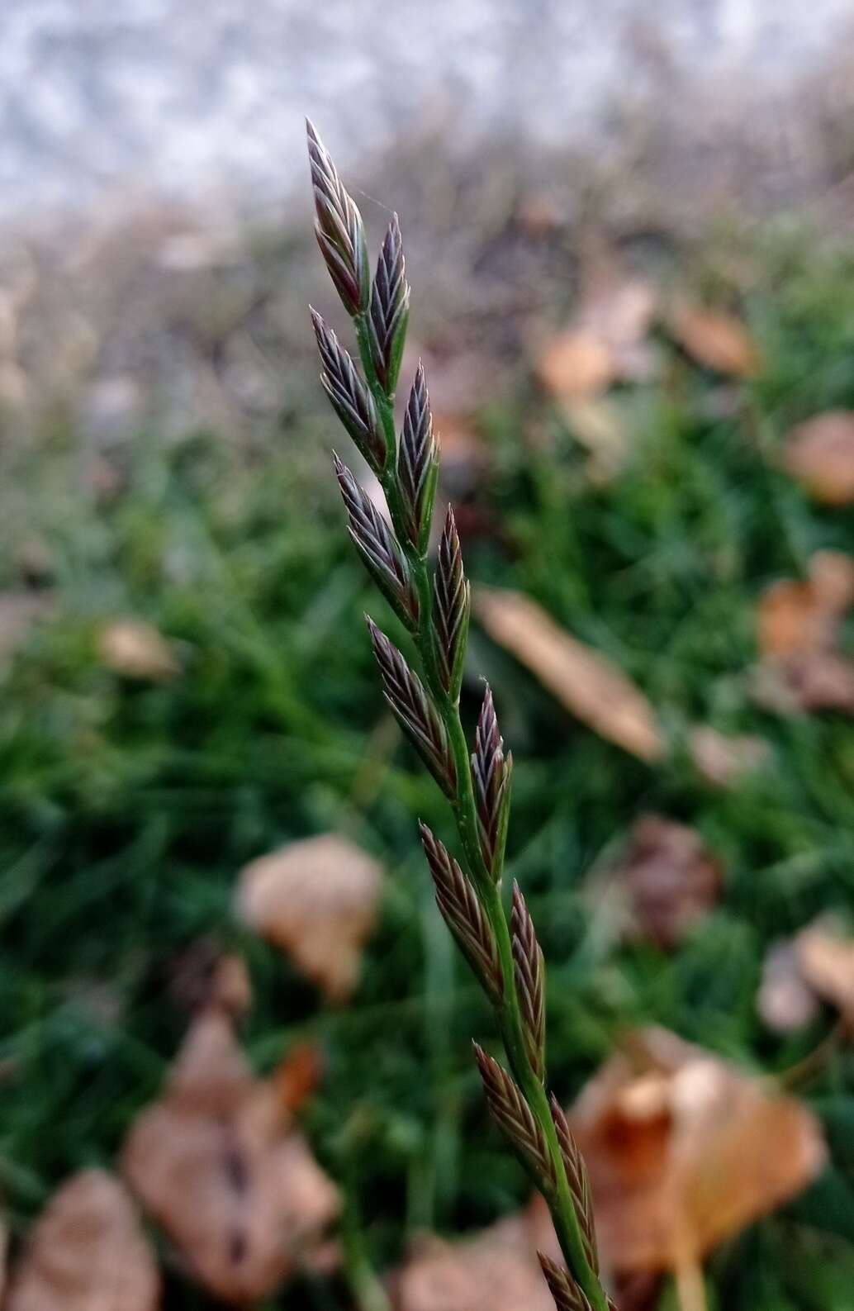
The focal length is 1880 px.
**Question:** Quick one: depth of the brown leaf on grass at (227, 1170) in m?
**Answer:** 0.449 meters

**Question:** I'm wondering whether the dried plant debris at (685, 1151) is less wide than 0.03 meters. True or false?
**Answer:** False

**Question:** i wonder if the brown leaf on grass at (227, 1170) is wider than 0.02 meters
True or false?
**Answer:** True

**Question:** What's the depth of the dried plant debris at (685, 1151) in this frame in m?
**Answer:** 0.423 meters

